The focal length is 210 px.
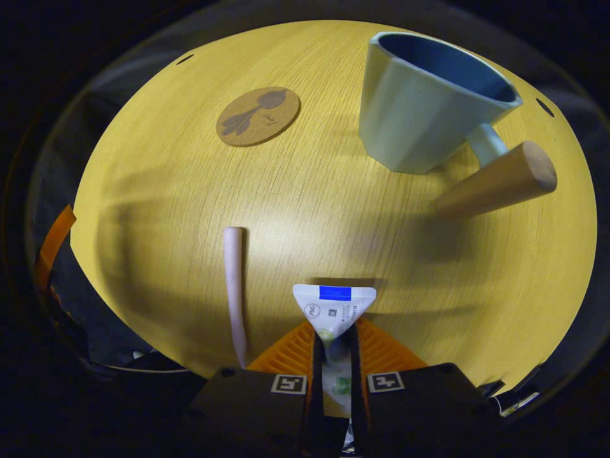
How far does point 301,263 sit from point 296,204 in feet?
0.16

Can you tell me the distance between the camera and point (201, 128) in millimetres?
172

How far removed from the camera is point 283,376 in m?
0.06

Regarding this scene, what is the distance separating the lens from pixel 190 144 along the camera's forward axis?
0.567 feet

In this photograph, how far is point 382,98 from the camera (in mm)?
74

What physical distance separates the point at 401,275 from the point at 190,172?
0.686ft

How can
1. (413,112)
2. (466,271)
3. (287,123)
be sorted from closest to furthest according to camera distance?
(413,112)
(466,271)
(287,123)

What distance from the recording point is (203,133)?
171 millimetres

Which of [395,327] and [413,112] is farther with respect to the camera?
[395,327]

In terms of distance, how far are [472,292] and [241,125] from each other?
25.7 cm

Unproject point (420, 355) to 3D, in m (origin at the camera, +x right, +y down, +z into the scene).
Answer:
(0.090, 0.118, 0.117)

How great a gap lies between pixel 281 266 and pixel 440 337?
144mm

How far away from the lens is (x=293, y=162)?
5.88 inches

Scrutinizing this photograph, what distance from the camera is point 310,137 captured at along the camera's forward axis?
0.15 m

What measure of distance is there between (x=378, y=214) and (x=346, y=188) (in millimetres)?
30

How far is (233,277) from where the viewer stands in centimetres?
14.1

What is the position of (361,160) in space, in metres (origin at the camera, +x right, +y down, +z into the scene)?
(0.041, -0.058, 0.140)

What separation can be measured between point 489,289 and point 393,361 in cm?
12.0

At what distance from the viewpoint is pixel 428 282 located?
0.404 ft

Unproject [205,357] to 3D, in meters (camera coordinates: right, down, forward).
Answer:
(-0.111, 0.148, 0.154)

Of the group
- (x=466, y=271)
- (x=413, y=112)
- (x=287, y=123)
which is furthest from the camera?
(x=287, y=123)

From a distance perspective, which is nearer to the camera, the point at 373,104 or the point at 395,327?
the point at 373,104

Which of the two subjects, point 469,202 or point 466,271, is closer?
point 469,202
